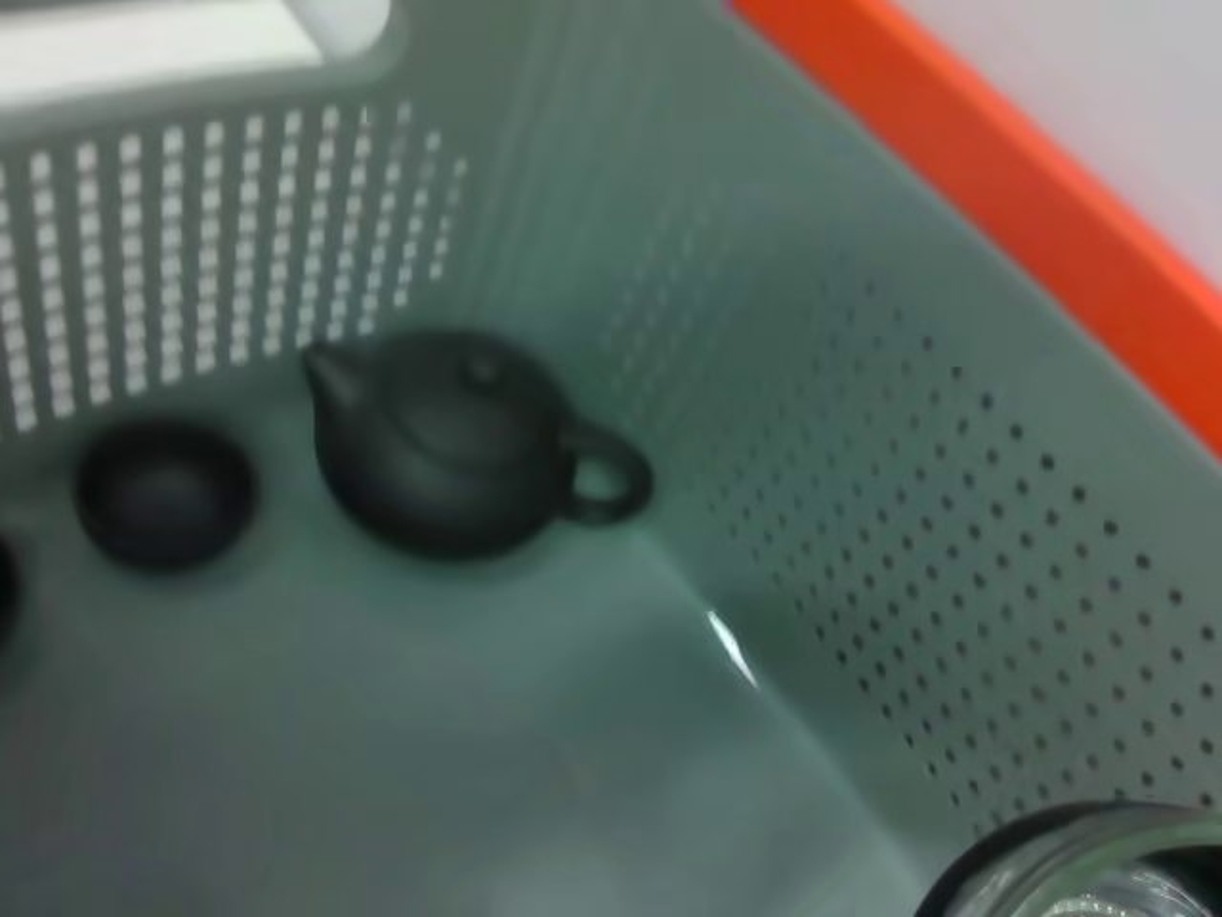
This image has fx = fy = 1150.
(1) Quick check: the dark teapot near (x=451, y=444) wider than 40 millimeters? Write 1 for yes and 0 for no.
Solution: 1
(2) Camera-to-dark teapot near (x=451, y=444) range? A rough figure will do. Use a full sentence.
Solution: In camera coordinates, the dark teapot near (x=451, y=444) has a depth of 333 millimeters.
